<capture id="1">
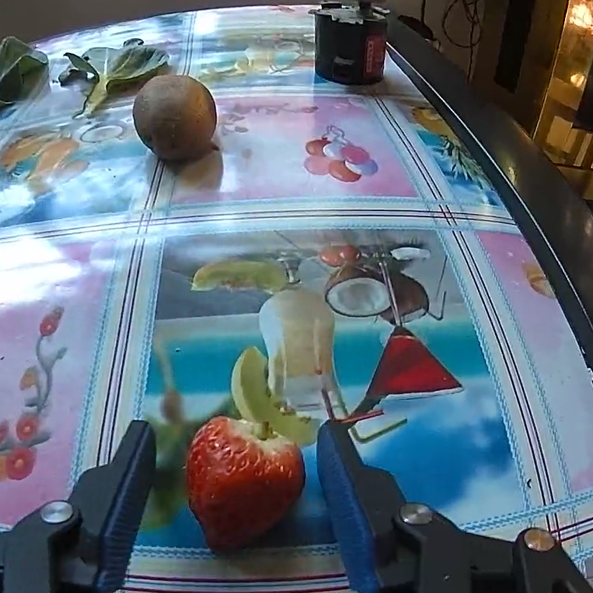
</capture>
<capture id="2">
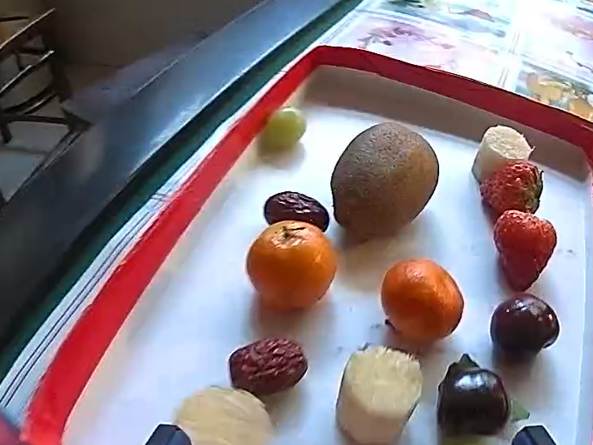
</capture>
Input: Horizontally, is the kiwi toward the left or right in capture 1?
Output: left
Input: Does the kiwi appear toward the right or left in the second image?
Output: right
